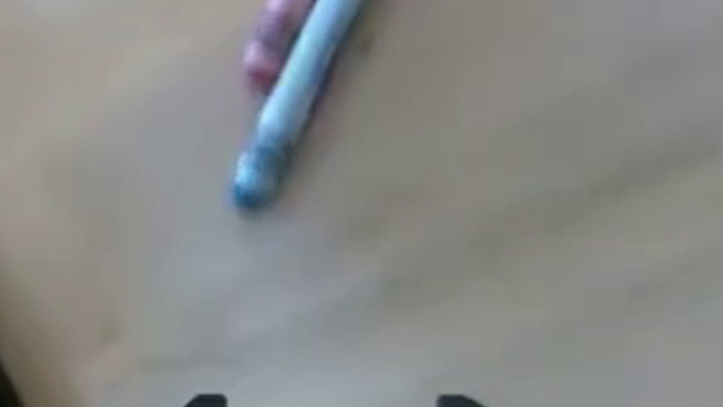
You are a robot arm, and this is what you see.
Query: Tell me how far into the scene pixel x=79, y=16 sits, measured from the camera.
A: 18.0 cm
B: 37.7 cm
C: 79.2 cm
Result: A
Query: Distance of pixel x=595, y=297 relative to pixel x=79, y=16?
A: 12.4 cm
B: 7.1 cm
Result: A
Query: What is the direct line distance between pixel x=592, y=347 and pixel x=362, y=405?
A: 2.4 cm
B: 4.8 cm
Result: B
Query: Pixel x=630, y=99 to pixel x=673, y=150, how far? I need it in centimeters.
Result: 1.2 cm
Query: Tell me if pixel x=595, y=297 is nearer to the camera than 8 cm.
A: No
B: Yes
Result: A
